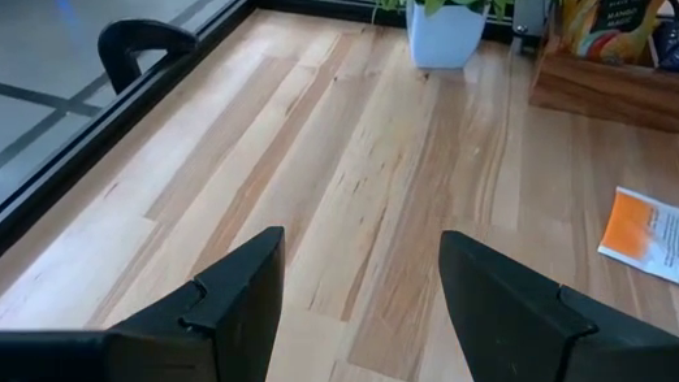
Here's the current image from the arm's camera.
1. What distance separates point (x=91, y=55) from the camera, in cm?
About 213.9cm.
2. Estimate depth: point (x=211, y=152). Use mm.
About 339mm.
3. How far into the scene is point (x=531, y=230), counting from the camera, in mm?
About 284mm.
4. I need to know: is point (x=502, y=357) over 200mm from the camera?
Nope.
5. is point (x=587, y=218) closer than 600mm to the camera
Yep.
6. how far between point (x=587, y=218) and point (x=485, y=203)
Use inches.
About 2.7in.
